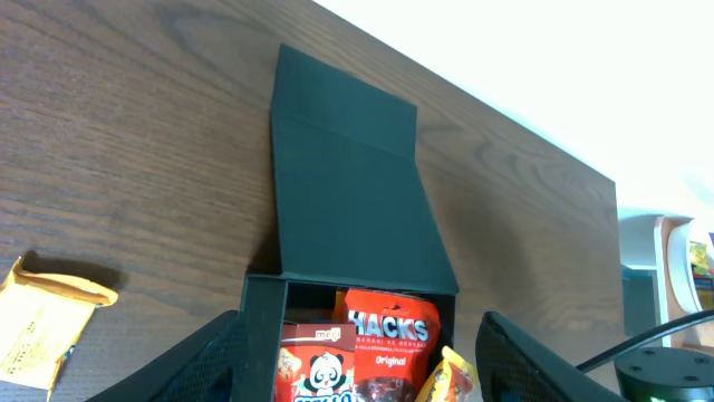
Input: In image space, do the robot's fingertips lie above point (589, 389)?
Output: Yes.
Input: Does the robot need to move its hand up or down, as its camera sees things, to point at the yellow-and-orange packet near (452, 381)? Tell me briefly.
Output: Head down to aim at the yellow-and-orange packet near (452, 381).
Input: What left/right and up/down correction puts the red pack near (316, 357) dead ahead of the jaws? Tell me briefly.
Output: 33mm left and 156mm down, roughly.
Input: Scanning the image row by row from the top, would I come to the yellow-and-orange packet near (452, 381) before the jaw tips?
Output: No.
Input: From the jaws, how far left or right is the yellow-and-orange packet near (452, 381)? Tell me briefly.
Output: That's 84mm right.
